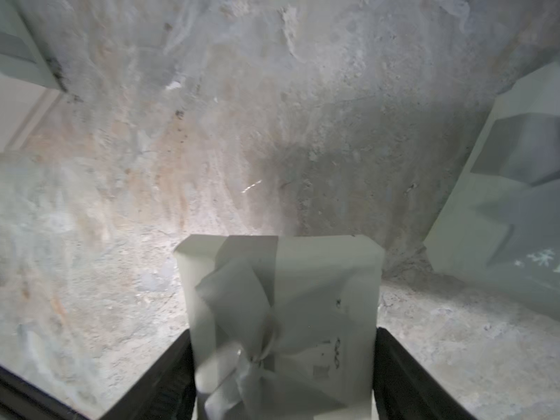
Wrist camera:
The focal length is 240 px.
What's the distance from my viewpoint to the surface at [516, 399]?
Roughly 125 mm.
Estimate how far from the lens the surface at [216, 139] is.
Roughly 149 mm.
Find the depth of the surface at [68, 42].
Roughly 170 mm.
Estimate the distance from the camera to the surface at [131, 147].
Roughly 168 mm.
